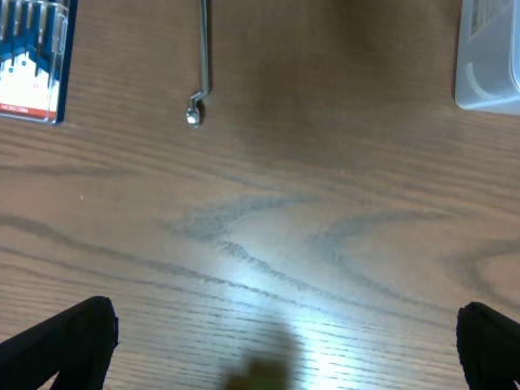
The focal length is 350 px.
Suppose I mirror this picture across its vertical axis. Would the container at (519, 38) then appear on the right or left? left
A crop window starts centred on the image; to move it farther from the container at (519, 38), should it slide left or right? left
